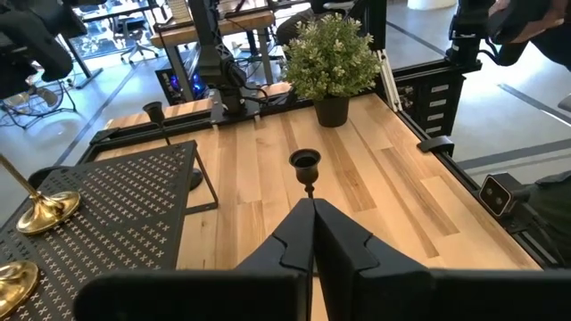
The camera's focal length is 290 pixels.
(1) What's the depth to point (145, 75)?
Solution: ~398.6 cm
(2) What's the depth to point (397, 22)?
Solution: ~431.2 cm
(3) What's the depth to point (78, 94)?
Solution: ~384.4 cm
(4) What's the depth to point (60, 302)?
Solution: ~25.3 cm
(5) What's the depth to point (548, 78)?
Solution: ~255.1 cm
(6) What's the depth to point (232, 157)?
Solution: ~65.1 cm
